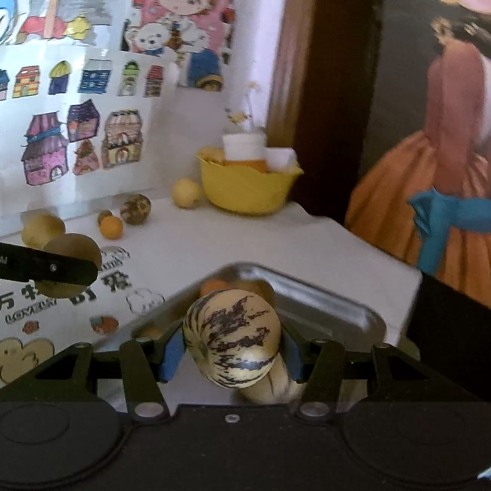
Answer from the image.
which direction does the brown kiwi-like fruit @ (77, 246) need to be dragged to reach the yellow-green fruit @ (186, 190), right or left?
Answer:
Right
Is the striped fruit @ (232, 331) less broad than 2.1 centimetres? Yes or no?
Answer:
No
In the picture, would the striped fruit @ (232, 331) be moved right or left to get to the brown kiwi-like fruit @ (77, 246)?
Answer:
Left
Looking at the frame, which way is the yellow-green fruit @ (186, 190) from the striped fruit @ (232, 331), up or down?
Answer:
Up
